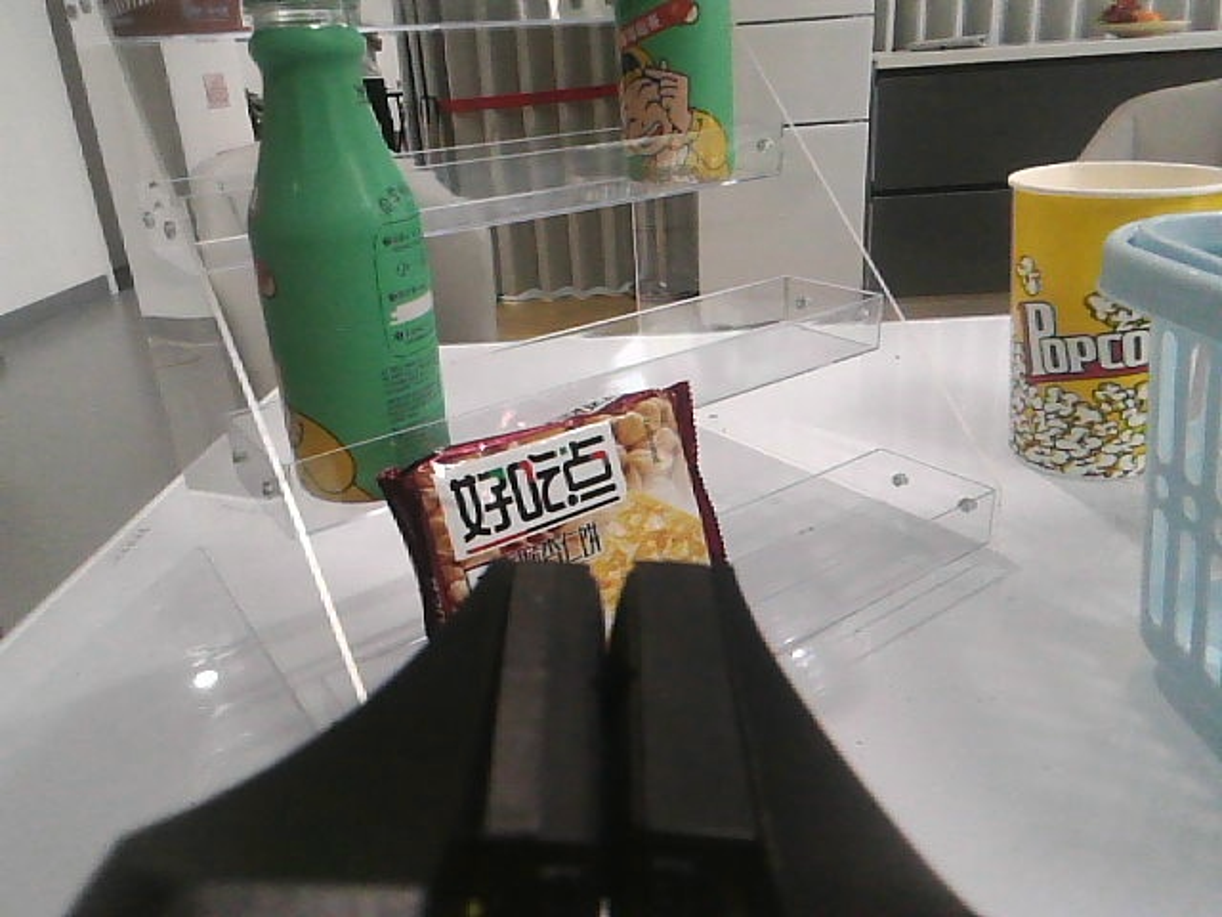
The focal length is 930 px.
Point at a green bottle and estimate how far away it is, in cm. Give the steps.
Position in the image: (337, 239)
Endpoints: (256, 261), (421, 232)
Apparent span = sqrt((421 - 256)^2 + (261 - 232)^2) = 168 px
True span ≈ 6.3 cm
Distance from the camera = focal length * true span / apparent span = 930 * 6.3 / 168 = 34.9 cm
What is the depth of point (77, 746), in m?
0.41
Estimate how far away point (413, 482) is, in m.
0.35
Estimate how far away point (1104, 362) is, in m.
0.55
